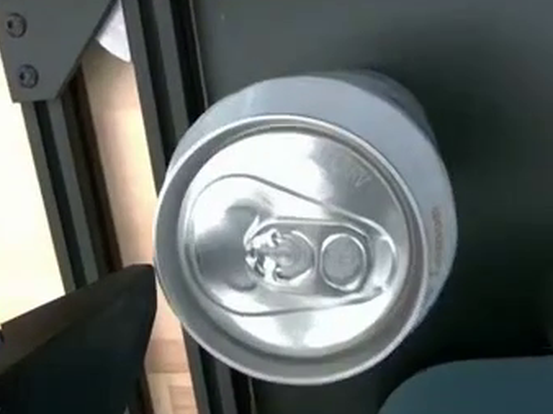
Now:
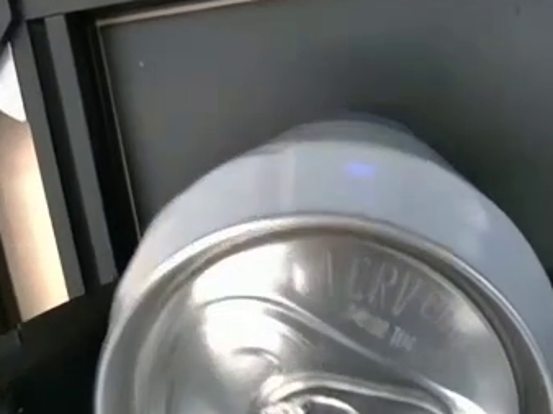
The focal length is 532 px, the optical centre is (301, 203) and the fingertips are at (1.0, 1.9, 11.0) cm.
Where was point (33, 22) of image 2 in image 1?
out of view
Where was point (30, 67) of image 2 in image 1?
[135, 17]
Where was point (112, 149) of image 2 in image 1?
[196, 87]
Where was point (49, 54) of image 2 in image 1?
[152, 7]
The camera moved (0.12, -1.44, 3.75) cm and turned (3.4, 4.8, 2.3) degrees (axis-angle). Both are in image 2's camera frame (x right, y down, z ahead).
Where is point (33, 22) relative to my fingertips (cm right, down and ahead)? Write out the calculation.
Same point in image 1: out of view, so can't triangulate
Estimated depth ≈ 16.5 cm
Right of the camera = (x − centre x) × depth ÷ focal length = (33 − 301) × 16.5 ÷ 532 = -8.3 cm
Down from the camera = (y − centre y) × depth ÷ focal length = (22 − 203) × 16.5 ÷ 532 = -5.6 cm
From the fingertips = (right, down, depth) − fingertips = (-8.3, -5.6, 16.5) − (1.0, 1.9, 11.0) = (-9.3, -7.5, 5.5) cm
If I closed now, would that point be between the fingertips? no
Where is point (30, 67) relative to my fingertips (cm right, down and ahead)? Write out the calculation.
Same point in image 1: (135, 17)
Lens distortion: small
Without the rotation = (135, 17) rotated by (-3.4, -4.8, -2.3) degrees = (81, 54)
Disparity in x = 81 − 30 = 51 px
Pixels from centre = 81 − 301 = -220 px
Depth = (focal length × move right − pixels from centre × move ahead) ÷ disparity = (532 × 0.12 − (-220) × 3.75) ÷ 51 = (63.84 − (-825)) ÷ 51 = 888.84 ÷ 51 = 17.4 cm
Right of the camera = (x − centre x) × depth ÷ focal length = (30 − 301) × 17.4 ÷ 532 = -8.9 cm
Down from the camera = (y − centre y) × depth ÷ focal length = (67 − 203) × 17.4 ÷ 532 = -4.4 cm
From the fingertips = (right, down, depth) − fingertips = (-8.9, -4.4, 17.4) − (1.0, 1.9, 11.0) = (-9.9, -6.3, 6.4) cm
If I closed now, would that point be between the fingertips? no
